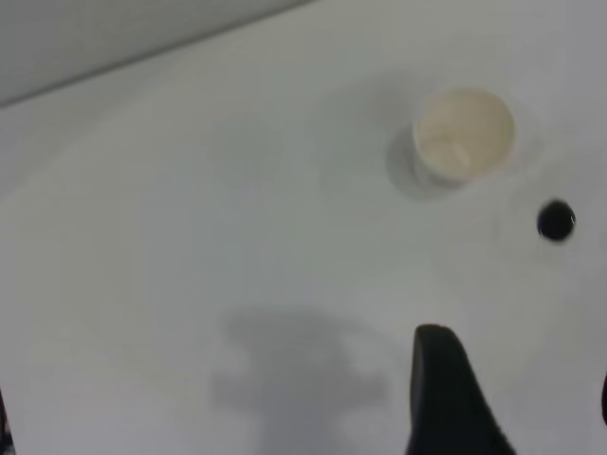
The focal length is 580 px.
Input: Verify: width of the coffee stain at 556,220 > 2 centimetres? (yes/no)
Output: yes
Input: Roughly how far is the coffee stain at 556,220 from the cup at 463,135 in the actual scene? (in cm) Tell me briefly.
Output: About 13 centimetres, straight-line.
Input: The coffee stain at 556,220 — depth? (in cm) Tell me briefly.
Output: About 61 centimetres.
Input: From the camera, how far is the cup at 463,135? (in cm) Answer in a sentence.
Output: The camera is 61 centimetres from the cup at 463,135.
